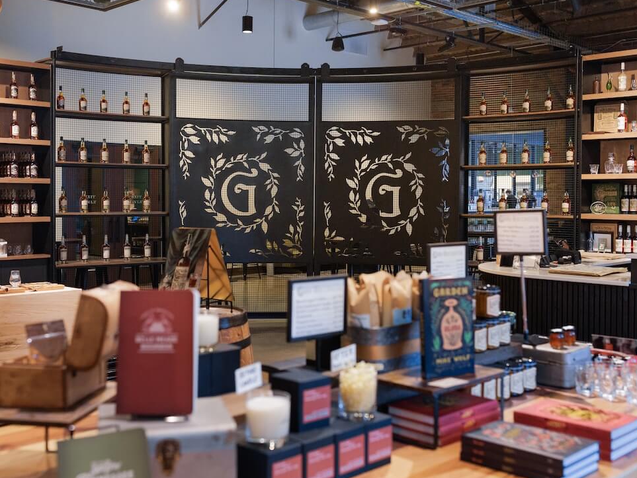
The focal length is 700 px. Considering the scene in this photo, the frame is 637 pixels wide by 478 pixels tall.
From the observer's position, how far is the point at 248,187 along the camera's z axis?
26.6 ft

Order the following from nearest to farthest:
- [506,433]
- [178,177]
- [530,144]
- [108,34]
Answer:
[506,433] → [178,177] → [108,34] → [530,144]

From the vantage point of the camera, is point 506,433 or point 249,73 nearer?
point 506,433

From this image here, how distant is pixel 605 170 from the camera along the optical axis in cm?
741

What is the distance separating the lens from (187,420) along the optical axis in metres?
1.51

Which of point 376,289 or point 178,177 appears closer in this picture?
point 376,289

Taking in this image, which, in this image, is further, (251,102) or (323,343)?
(251,102)

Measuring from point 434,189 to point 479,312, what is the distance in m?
5.50

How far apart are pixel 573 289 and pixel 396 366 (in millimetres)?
3665

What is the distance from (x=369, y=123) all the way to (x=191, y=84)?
159 inches

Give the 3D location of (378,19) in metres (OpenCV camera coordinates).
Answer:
(0.90, -3.29, 10.51)

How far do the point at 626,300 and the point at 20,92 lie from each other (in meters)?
5.86

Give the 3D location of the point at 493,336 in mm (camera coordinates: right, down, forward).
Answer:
(624, 348, 2495)

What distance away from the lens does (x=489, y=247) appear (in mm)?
8570

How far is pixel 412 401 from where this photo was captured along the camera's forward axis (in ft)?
6.92

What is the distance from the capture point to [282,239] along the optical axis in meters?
8.16

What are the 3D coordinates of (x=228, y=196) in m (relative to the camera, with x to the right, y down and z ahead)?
(-1.04, -0.49, 8.05)

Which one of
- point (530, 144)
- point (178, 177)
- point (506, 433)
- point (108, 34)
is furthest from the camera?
point (530, 144)

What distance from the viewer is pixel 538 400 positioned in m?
2.31

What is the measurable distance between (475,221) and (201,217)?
342 cm

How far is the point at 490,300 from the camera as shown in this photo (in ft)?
8.36

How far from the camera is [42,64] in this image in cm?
692

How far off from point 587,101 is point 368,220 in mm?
2681
